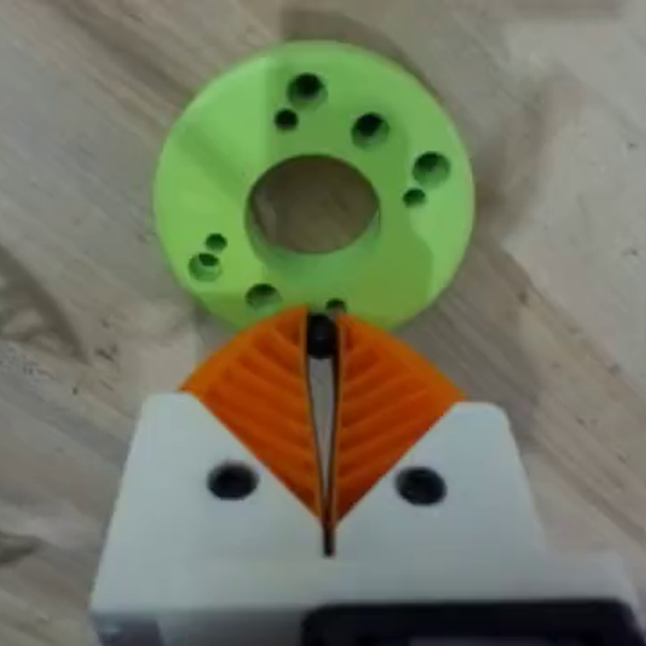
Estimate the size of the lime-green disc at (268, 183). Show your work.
True span ≈ 8.5 cm
Edge pixels: (155, 183), (472, 183)
Apparent span = 472 − 155 = 317 px
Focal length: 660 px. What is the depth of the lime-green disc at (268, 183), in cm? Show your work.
Distance from the camera = focal length × true span / apparent span = 660 × 8.5 / 317 = 17.7 cm
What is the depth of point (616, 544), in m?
0.27
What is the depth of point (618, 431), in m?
0.24
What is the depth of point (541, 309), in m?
0.21
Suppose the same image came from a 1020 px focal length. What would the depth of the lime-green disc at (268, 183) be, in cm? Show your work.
Distance from the camera = focal length × true span / apparent span = 1020 × 8.5 / 317 = 27.4 cm
